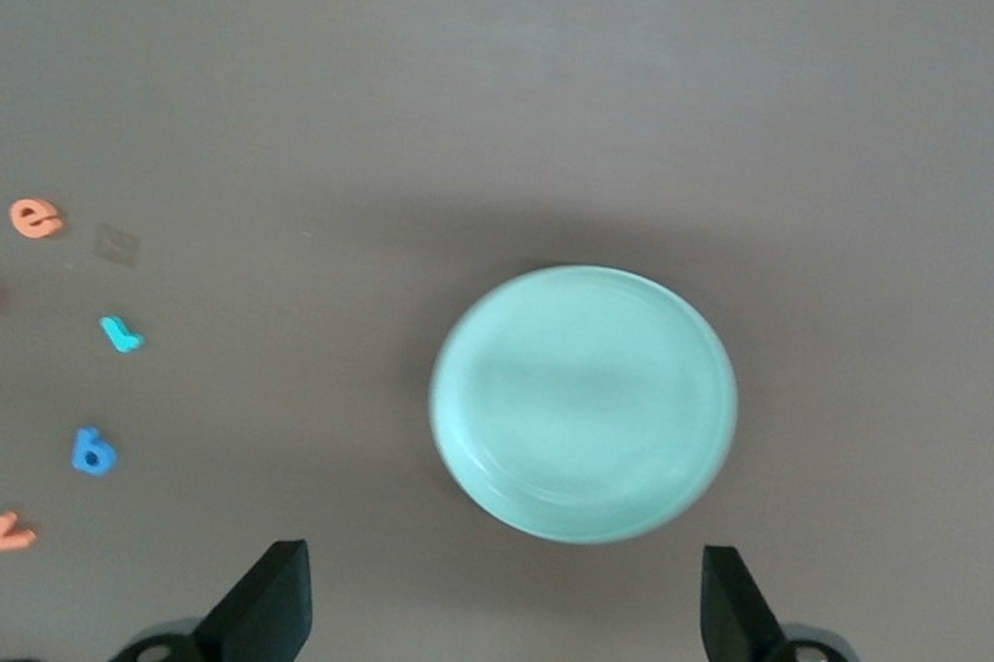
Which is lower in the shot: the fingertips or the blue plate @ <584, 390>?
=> The fingertips.
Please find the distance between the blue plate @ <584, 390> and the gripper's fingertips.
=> Approx. 297mm.
